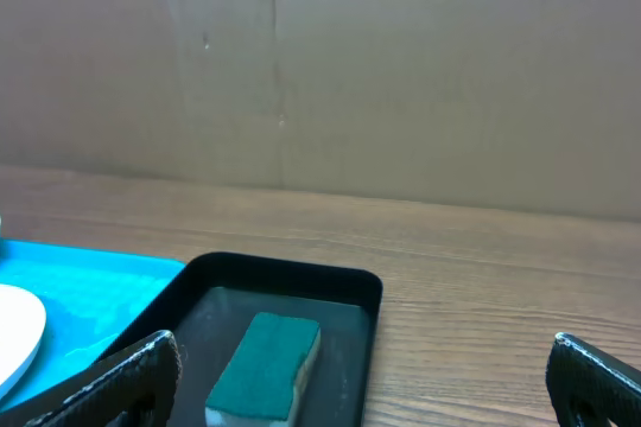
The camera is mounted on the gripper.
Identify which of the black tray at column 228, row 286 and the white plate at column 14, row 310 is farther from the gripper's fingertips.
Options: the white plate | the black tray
the white plate
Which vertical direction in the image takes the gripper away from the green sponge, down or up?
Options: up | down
up
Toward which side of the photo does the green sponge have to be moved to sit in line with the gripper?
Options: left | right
right
